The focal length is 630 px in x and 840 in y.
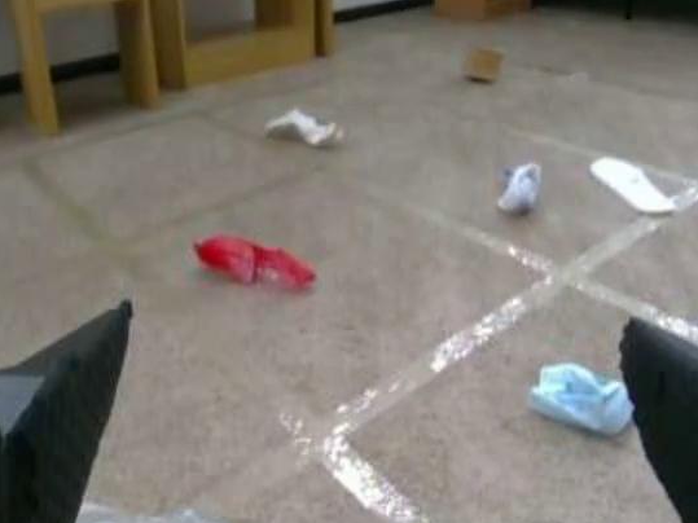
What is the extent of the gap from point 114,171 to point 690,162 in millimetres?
1405

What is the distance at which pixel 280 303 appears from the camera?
41.80 inches

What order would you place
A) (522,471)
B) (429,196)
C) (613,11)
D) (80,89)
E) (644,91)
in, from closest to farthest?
(522,471) → (429,196) → (644,91) → (80,89) → (613,11)

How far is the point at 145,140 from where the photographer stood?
1.804 metres

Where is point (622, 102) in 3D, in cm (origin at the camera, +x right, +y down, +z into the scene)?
(81.9, -35.2, 197.3)

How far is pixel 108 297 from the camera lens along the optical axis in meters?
1.094

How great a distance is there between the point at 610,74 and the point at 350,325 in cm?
165.0

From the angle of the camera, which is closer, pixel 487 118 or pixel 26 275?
pixel 26 275

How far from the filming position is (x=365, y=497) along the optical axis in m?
0.711

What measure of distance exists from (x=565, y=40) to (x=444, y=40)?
0.494m

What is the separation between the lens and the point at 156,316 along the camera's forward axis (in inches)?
40.85

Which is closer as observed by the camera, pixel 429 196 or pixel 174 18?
pixel 429 196

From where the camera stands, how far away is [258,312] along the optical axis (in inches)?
40.94

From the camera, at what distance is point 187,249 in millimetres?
1235

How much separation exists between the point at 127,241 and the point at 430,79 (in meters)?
1.316

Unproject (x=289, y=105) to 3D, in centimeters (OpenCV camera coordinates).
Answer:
(-18.8, -36.5, 204.2)

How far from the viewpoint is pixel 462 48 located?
8.731ft

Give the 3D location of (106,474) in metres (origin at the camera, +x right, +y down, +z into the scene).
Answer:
(-0.294, 0.194, 0.746)

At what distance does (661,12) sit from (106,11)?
2.559 meters

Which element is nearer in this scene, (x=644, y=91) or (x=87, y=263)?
(x=87, y=263)

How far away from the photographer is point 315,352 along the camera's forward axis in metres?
0.946

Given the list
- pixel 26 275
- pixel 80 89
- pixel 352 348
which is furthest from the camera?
pixel 80 89

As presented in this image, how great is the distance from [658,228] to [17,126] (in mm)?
1786
